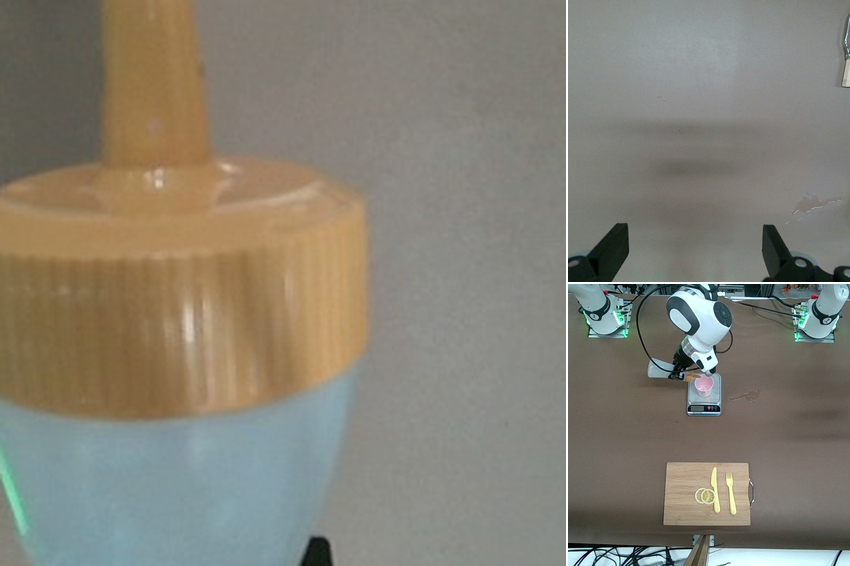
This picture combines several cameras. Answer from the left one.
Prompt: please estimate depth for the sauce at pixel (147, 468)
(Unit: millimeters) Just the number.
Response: 99

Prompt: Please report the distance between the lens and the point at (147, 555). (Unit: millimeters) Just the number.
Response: 107

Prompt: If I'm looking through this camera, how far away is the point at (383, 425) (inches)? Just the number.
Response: 16.4

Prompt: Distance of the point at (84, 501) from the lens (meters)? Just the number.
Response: 0.103

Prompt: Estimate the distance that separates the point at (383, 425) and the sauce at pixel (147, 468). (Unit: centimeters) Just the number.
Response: 32.7

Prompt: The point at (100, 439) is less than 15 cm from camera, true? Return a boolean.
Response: true

